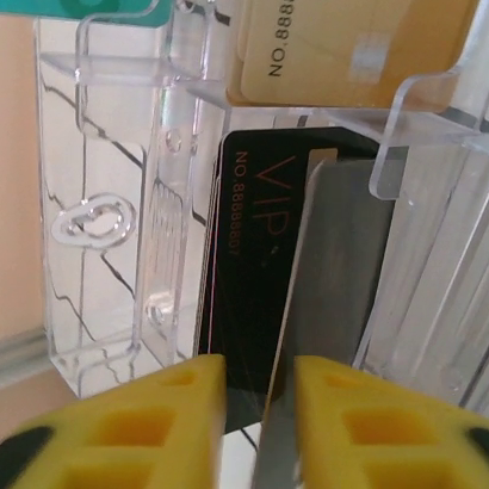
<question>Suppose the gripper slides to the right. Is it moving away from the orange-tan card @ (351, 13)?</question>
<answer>no</answer>
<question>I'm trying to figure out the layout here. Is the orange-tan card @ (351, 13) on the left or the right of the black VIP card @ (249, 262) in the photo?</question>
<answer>right</answer>
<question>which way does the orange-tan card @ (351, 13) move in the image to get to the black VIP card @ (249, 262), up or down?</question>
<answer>down</answer>
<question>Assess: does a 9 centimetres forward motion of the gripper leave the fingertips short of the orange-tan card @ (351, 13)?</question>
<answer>no</answer>
